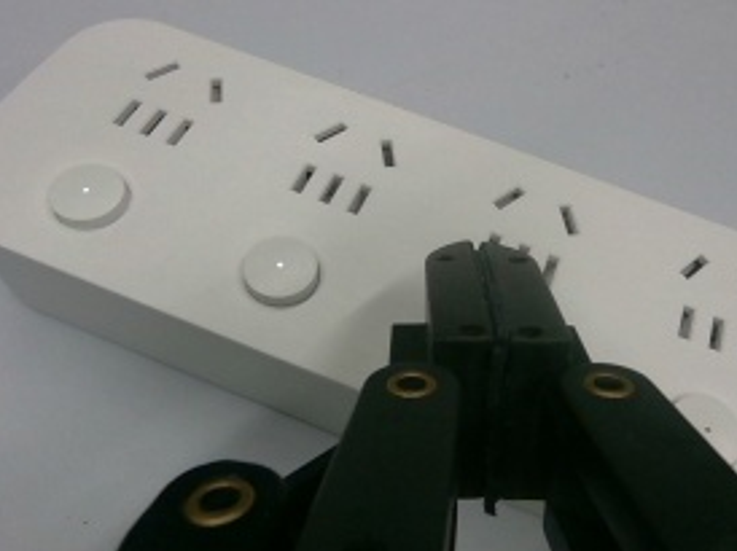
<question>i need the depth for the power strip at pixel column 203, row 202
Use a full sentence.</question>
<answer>From the lens, the power strip at pixel column 203, row 202 is about 119 mm away.</answer>
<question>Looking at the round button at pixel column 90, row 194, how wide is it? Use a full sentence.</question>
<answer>To grasp the round button at pixel column 90, row 194, the gripper must open about 15 mm.</answer>
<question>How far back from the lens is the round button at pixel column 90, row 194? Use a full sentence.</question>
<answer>The estimated depth of the round button at pixel column 90, row 194 from the camera is 115 mm.</answer>
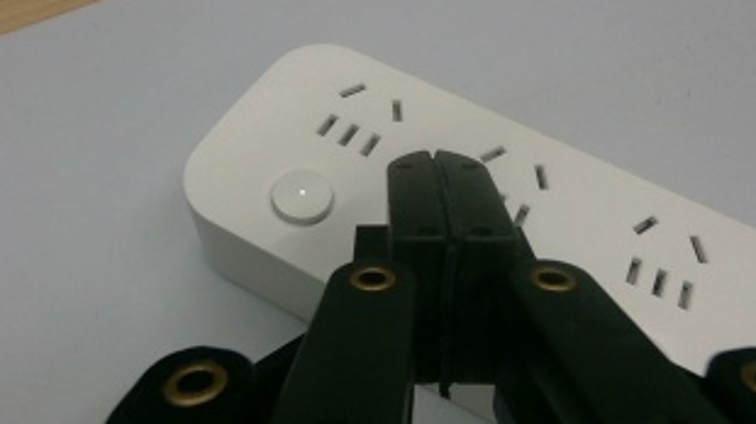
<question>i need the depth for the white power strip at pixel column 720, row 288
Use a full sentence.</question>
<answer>From the lens, the white power strip at pixel column 720, row 288 is about 126 mm away.</answer>
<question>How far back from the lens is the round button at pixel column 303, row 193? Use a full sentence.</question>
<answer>The estimated depth of the round button at pixel column 303, row 193 from the camera is 127 mm.</answer>
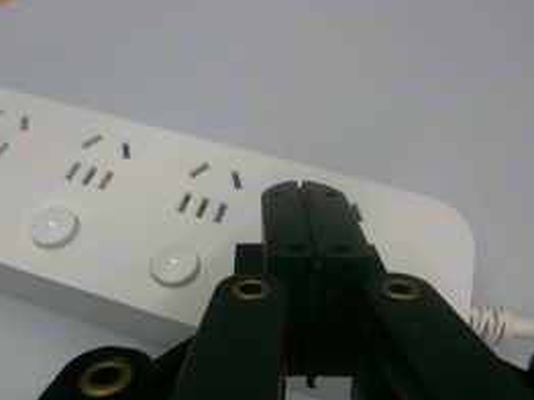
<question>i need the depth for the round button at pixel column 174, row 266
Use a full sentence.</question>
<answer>From the lens, the round button at pixel column 174, row 266 is about 135 mm away.</answer>
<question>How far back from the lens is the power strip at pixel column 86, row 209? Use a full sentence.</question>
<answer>The estimated depth of the power strip at pixel column 86, row 209 from the camera is 147 mm.</answer>
